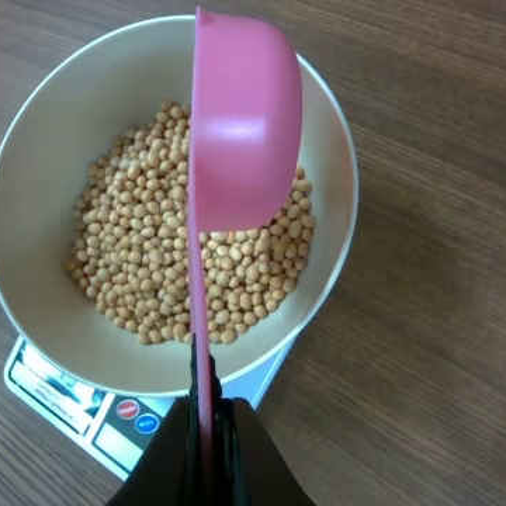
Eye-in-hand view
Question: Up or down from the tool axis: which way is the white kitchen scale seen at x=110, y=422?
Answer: The gripper should go down.

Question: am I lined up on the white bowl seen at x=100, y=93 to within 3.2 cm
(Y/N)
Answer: N

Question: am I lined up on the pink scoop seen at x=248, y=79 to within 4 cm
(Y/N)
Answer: N

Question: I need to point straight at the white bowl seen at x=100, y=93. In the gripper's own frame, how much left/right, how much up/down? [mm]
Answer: Shift 60 mm to the left and 48 mm up.

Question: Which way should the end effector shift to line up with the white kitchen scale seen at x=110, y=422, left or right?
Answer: Hmm, left.

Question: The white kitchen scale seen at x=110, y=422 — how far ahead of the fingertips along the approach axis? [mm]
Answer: Approx. 130 mm.

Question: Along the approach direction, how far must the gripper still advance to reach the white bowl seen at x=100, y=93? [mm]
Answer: That'd be 177 mm.

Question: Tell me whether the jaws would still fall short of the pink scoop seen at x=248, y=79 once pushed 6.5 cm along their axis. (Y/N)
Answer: N

